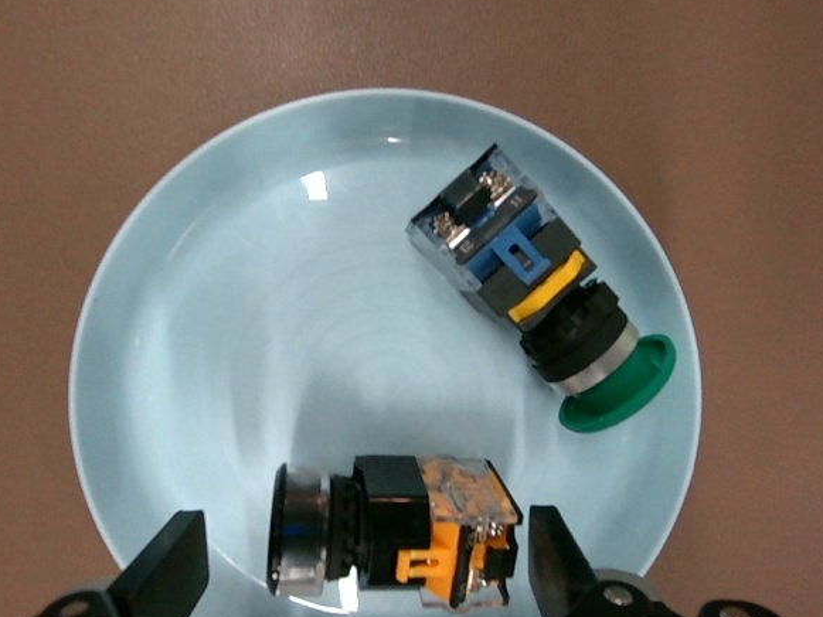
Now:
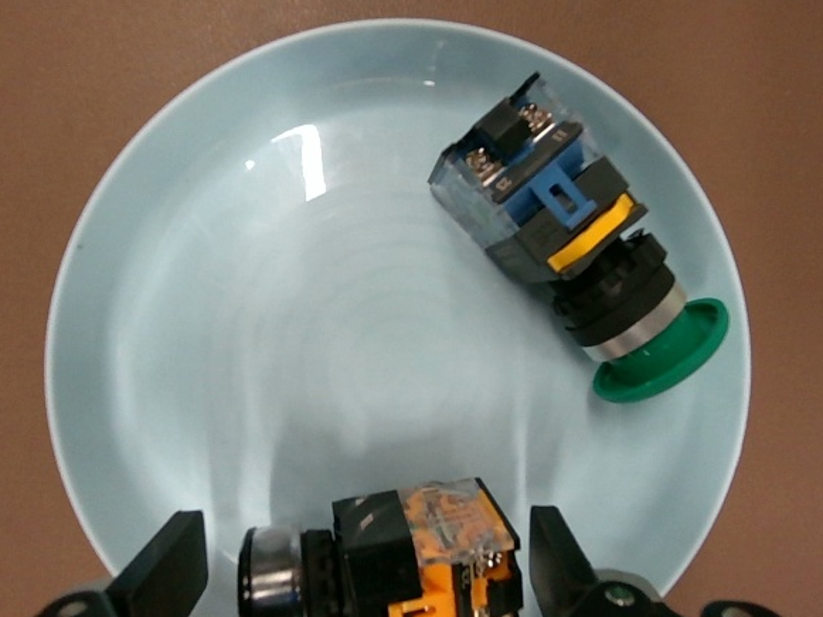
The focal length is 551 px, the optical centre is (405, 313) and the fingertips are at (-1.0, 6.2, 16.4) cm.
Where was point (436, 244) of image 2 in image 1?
[416, 283]
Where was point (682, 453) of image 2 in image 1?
[643, 470]
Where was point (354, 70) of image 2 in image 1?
[337, 132]
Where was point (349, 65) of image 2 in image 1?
[332, 129]
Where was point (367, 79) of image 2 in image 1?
[350, 140]
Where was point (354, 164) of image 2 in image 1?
[341, 213]
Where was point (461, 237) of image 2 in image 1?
[437, 277]
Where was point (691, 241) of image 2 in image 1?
[645, 280]
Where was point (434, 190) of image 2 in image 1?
[410, 238]
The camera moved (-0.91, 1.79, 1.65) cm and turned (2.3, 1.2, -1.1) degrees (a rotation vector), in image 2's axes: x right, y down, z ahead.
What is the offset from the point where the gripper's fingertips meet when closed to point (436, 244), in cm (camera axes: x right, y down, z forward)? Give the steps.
Same point in image 1: (416, 283)
Lens distortion: small
Without the rotation = (416, 283) rotated by (-2.3, -1.2, 1.1) degrees = (405, 305)
Parallax in y = 305 - 244 = 61 px
Pixels from centre = 305 - 313 = -8 px
Depth = (focal length * move down - pixels from centre * move ahead) / parallax = (551 * 1.79 - (-8) * 1.65) / 61 = (986.29 - (-13.2)) / 61 = 999.49 / 61 = 16.4 cm
Right of the camera = (x - centre x) * depth / focal length = (436 - 405) * 16.4 / 551 = 0.9 cm
Down from the camera = (y - centre y) * depth / focal length = (244 - 313) * 16.4 / 551 = -2.1 cm
From the fingertips = (right, down, depth) - fingertips = (0.9, -2.1, 16.4) - (-1.0, 6.2, 16.4) = (1.9, -8.3, 0.0) cm
Between the fingers? no
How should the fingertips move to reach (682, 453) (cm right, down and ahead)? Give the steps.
Same point in image 1: (643, 470)
Lens distortion: small
Without the rotation = (643, 470) rotated by (-2.3, -1.2, 1.1) degrees = (629, 497)
Parallax in x = 629 - 682 = -53 px
Pixels from centre = 629 - 405 = 224 px
Depth = (focal length * move right - pixels from centre * move ahead) / parallax = (551 * (-0.91) - 224 * 1.65) / (-53) = (-501.41 - 369.6) / (-53) = -871.01 / (-53) = 16.4 cm
Right of the camera = (x - centre x) * depth / focal length = (682 - 405) * 16.4 / 551 = 8.2 cm
Down from the camera = (y - centre y) * depth / focal length = (453 - 313) * 16.4 / 551 = 4.2 cm
From the fingertips = (right, down, depth) - fingertips = (8.2, 4.2, 16.4) - (-1.0, 6.2, 16.4) = (9.2, -2.0, 0.0) cm
Between the fingers? no
